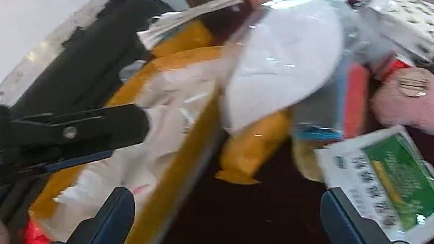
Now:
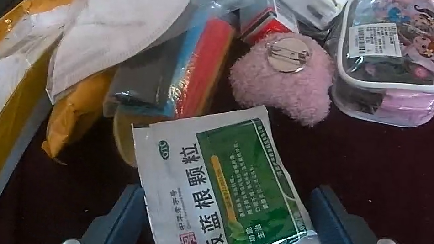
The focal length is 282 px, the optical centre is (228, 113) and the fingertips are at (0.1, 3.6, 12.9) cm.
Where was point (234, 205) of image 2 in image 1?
[397, 192]
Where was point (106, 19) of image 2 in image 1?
[274, 70]
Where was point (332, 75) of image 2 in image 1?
out of view
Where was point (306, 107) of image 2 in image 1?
[431, 119]
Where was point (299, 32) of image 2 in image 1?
[414, 66]
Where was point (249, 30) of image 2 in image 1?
[379, 69]
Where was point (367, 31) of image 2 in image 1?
out of view
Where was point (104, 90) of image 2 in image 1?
[286, 122]
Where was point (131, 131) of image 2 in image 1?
[312, 152]
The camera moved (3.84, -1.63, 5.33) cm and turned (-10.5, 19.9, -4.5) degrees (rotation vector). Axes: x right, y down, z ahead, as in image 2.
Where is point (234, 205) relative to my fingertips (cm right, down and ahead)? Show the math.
Same point in image 1: (397, 192)
Lens distortion: too large to triangulate
Estimated depth ≈ 11.4 cm
Right of the camera ≈ 0.3 cm
Down from the camera ≈ 3.9 cm
Offset = (right, down, depth) - fingertips = (0.3, 3.9, 11.4) - (0.1, 3.6, 12.9) = (0.2, 0.3, -1.5) cm
Would closing now pinch that exact spot? yes
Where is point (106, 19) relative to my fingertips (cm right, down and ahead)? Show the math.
Same point in image 1: (274, 70)
Lens distortion: too large to triangulate
Estimated depth ≈ 15.1 cm
Right of the camera ≈ -7.3 cm
Down from the camera ≈ -5.7 cm
Offset = (right, down, depth) - fingertips = (-7.3, -5.7, 15.1) - (0.1, 3.6, 12.9) = (-7.4, -9.3, 2.2) cm
Would closing now pinch that exact spot? no
